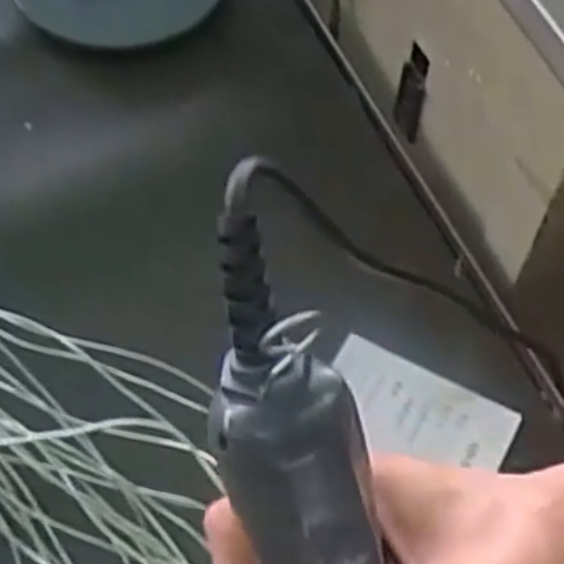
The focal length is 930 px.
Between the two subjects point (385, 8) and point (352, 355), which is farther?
point (385, 8)

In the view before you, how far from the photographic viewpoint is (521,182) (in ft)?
1.661

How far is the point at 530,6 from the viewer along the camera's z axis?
1.317 ft

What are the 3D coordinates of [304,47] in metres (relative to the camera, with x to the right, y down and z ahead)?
(0.015, -0.158, 0.627)

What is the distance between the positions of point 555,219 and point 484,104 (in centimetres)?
7.8

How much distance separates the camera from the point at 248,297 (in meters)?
0.213

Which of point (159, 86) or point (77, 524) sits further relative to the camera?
point (159, 86)

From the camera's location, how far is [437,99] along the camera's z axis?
56.9 cm

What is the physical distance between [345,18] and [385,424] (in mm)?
290

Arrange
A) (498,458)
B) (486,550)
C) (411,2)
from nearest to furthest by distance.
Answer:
(486,550)
(498,458)
(411,2)

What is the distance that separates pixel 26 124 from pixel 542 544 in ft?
1.444

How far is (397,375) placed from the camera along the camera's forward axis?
51.9 centimetres

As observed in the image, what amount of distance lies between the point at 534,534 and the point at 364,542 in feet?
0.182

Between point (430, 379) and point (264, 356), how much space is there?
1.020ft

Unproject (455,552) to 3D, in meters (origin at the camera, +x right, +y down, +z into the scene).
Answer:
(0.047, 0.073, 0.251)

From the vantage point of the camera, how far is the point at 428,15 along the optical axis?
551mm

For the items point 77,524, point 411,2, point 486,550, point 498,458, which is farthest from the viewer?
point 411,2

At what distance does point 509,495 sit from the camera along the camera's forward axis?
270mm

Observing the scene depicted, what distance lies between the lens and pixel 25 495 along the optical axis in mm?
424

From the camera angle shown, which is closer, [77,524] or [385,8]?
[77,524]

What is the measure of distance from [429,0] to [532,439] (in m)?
0.258

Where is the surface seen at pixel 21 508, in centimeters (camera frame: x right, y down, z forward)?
(-11.7, 10.1, 42.5)

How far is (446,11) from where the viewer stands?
1.725 feet
